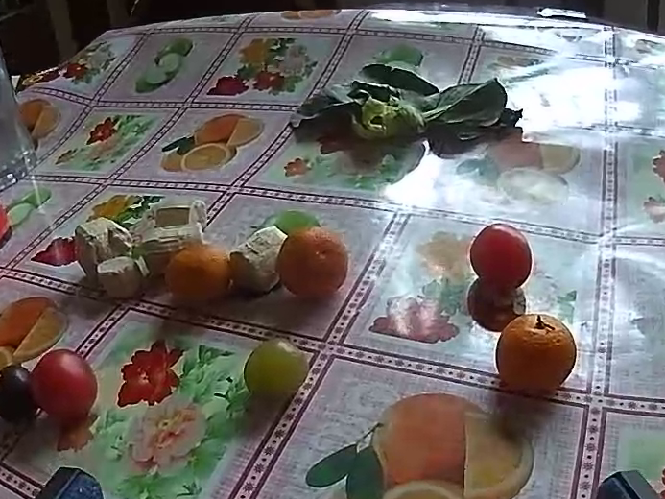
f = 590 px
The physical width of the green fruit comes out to 2.6 centimeters.
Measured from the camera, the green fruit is 24.7 centimeters away.
